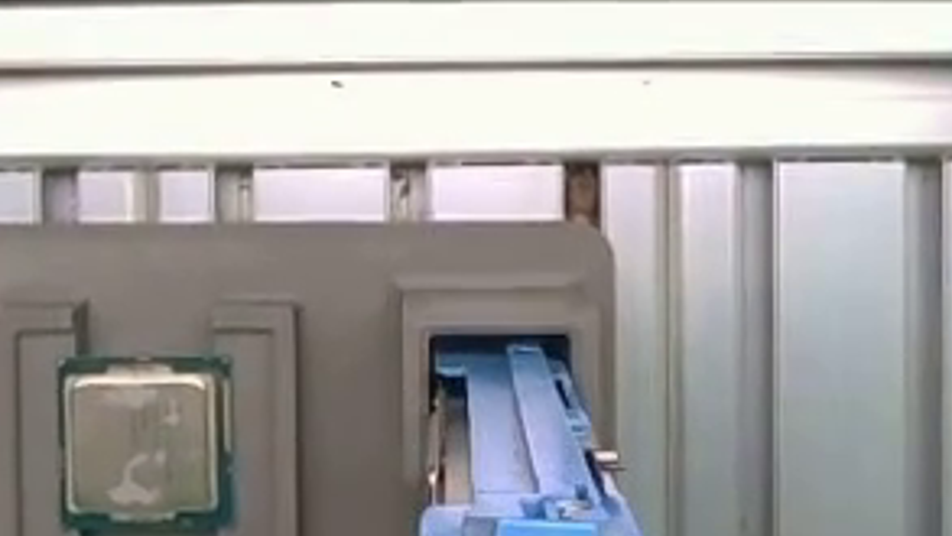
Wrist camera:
Measured from the camera, the grey tray is 288 mm away.
To fit around the processor chip, the fingers should spread 36 mm.
Along the camera's viewing axis, the processor chip is 276 mm out.
